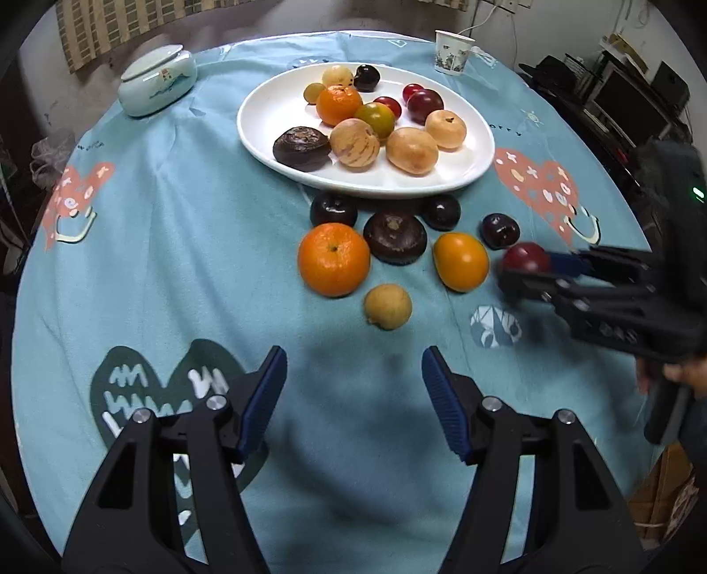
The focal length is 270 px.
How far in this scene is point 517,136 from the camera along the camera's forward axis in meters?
0.287

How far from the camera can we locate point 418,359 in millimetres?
162

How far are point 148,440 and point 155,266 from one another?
0.160 meters

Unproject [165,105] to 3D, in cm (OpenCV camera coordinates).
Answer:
(-27.8, -25.9, 26.4)

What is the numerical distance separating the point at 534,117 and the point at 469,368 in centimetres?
43.4

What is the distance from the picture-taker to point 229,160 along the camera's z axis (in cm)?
21.7

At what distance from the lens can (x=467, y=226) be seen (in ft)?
0.689

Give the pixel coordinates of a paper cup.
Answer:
(453, 51)

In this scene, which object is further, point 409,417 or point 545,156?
point 545,156

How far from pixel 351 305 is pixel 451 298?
70mm

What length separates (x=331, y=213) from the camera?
17.7 cm

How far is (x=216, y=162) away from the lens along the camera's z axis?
0.709 feet

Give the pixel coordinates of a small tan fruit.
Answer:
(388, 306)

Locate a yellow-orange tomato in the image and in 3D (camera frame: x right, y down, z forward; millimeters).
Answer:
(461,262), at (69, -12, 164)

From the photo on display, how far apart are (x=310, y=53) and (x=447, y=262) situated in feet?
1.468

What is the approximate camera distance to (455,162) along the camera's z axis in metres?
0.231

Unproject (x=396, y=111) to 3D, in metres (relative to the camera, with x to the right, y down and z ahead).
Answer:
(0.043, -0.170, 0.234)

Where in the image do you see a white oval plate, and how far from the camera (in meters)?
(252, 115), 0.220 meters

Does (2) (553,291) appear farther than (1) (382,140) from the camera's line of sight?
No

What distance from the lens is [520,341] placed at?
0.173 meters

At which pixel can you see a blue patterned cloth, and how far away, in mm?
(177, 265), 170 mm

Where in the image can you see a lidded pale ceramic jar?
(157, 82)

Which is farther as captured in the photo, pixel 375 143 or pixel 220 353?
pixel 375 143
